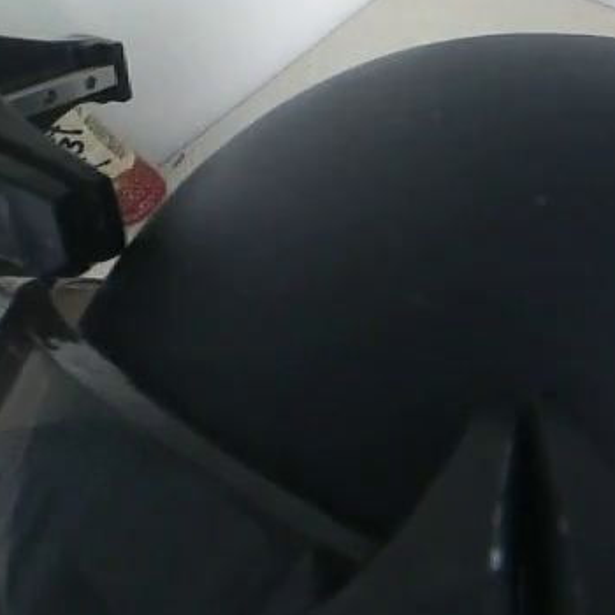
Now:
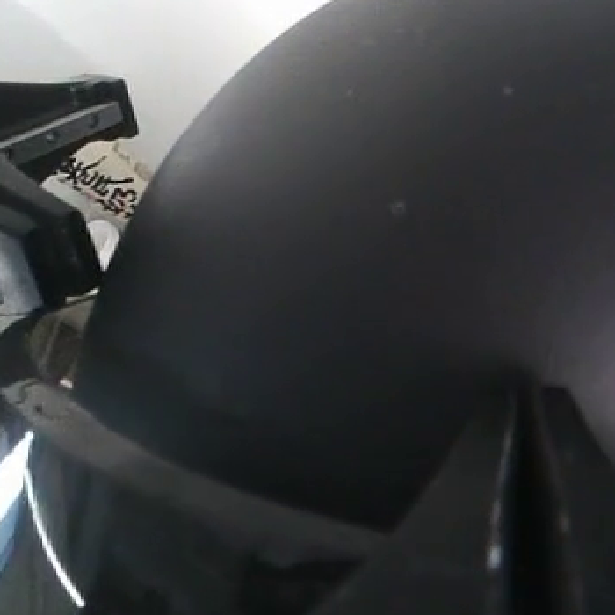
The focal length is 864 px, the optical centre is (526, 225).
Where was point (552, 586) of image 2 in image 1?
on the gripper
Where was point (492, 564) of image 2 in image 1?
on the gripper
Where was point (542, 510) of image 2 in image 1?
on the gripper
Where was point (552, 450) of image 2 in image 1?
on the gripper
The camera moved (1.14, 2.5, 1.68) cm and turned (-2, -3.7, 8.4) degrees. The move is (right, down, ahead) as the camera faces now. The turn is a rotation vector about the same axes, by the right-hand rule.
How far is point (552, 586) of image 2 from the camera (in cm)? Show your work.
In image 1: it moves with the camera, so can't triangulate
Estimated depth ≈ 7.7 cm
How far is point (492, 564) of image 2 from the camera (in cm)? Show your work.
In image 1: it moves with the camera, so can't triangulate
Estimated depth ≈ 7.7 cm
